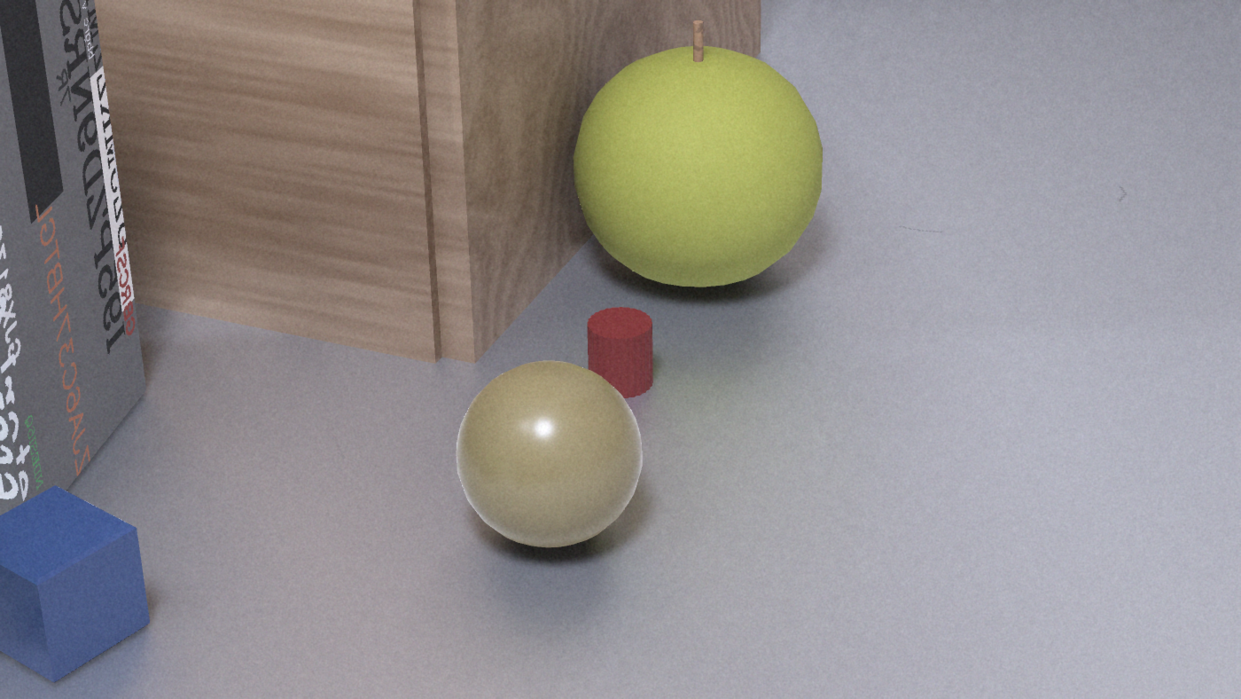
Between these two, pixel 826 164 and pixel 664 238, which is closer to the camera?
pixel 664 238

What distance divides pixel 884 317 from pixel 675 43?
0.12 metres

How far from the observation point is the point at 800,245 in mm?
639

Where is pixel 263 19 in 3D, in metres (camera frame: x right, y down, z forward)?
(-0.083, -0.077, 0.560)

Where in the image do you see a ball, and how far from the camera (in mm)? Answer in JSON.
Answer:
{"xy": [549, 454], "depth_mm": 495}

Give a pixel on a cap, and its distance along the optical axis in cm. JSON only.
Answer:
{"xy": [621, 349], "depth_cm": 56.6}

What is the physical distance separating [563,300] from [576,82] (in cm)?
5.6

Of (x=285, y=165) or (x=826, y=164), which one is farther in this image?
(x=826, y=164)

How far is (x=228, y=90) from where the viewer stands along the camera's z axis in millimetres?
574

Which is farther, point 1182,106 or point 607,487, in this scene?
point 1182,106

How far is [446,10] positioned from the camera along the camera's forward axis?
1.783 ft

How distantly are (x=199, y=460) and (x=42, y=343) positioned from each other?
0.163 ft

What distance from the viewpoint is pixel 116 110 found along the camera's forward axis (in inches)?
23.24

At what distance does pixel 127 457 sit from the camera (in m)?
0.55

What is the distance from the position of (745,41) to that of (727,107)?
15.5 cm

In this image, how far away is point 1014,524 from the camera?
1.721ft

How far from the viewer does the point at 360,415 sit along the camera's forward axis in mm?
568

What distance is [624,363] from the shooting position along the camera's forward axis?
56.8 centimetres

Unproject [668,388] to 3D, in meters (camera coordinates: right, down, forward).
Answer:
(0.012, 0.009, 0.577)
